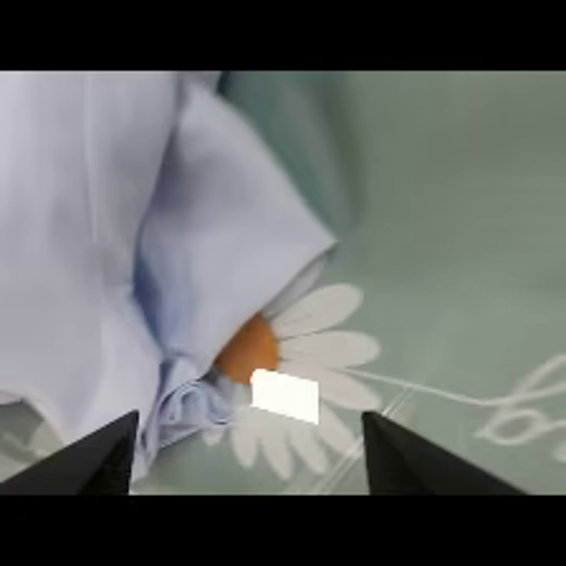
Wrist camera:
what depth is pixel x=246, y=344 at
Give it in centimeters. 24.1 cm or so.
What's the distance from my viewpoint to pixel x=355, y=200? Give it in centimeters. The depth is 19.1 cm.
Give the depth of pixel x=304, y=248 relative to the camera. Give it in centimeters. I'd estimate 20.7 cm.
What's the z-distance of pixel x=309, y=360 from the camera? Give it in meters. Close to 0.226 m.
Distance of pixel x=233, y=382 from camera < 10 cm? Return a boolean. false
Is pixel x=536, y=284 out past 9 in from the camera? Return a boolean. false
